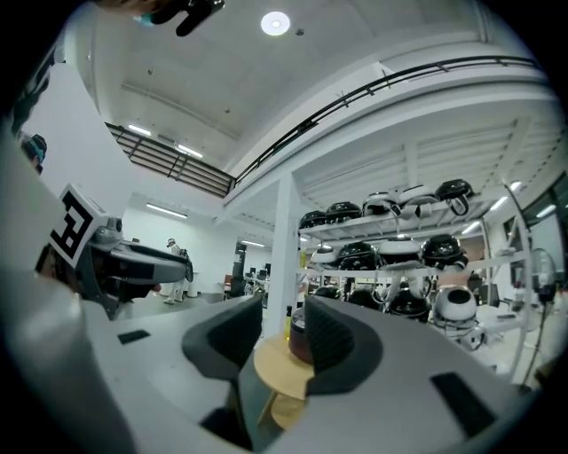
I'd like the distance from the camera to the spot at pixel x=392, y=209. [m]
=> That's 0.83 m.
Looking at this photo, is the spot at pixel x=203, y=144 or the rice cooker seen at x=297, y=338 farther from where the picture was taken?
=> The spot at pixel x=203, y=144 is further away.
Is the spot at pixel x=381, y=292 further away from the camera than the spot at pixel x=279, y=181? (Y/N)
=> N
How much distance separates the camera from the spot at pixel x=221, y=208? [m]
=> Maybe 3.52 m.
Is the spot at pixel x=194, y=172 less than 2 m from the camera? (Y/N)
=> N
